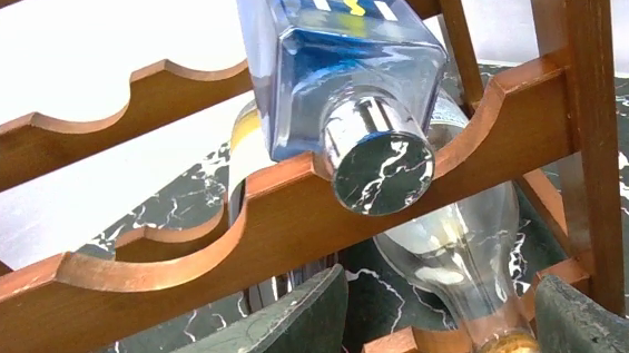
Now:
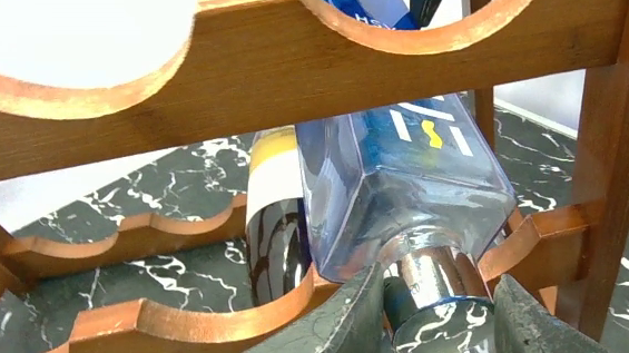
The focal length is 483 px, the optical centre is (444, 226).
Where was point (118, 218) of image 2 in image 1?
hidden
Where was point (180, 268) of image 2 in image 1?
hidden
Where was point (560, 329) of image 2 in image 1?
on the gripper
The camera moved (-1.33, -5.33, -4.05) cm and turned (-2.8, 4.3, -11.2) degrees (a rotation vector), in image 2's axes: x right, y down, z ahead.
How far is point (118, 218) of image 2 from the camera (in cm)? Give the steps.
In image 1: hidden, so can't triangulate
Estimated depth ≈ 47.2 cm
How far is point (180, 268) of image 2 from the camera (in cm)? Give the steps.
In image 1: hidden, so can't triangulate
Estimated depth ≈ 41.5 cm
